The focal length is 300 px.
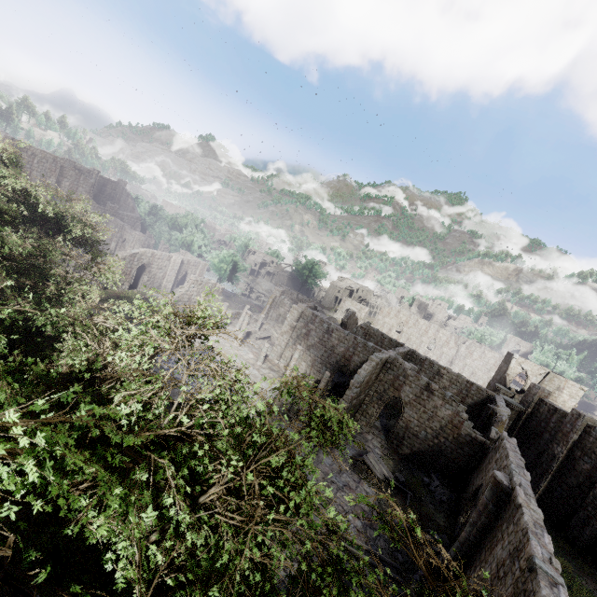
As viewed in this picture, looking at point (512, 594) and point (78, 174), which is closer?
point (512, 594)

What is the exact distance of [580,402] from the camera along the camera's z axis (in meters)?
70.3

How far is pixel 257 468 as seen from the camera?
4664 millimetres

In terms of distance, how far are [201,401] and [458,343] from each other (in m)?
81.2

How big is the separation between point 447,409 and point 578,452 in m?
11.1

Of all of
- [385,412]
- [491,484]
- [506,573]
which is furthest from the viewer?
[385,412]

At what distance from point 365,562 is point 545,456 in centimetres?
3057

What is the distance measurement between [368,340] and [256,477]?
33.6 metres

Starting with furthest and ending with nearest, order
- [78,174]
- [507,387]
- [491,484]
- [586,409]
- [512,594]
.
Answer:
[586,409], [78,174], [507,387], [491,484], [512,594]

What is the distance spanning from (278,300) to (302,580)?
131ft

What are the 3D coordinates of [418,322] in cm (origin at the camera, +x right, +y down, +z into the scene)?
(2859, 567, 7119)

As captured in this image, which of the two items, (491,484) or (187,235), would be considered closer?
(491,484)

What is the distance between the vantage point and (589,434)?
2356 cm

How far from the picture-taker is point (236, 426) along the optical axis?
17.6 ft

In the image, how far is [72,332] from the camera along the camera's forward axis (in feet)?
26.1

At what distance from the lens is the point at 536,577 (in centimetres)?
814

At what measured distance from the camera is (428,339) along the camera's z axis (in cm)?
6956

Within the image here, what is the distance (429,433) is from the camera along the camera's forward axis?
24016mm

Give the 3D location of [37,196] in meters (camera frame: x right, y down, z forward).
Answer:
(-11.40, -4.47, 13.05)

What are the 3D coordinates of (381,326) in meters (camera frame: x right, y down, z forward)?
(21.40, 7.29, 76.50)

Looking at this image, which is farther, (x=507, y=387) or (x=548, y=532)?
(x=507, y=387)

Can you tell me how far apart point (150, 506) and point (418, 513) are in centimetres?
2164

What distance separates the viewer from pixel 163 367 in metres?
22.8
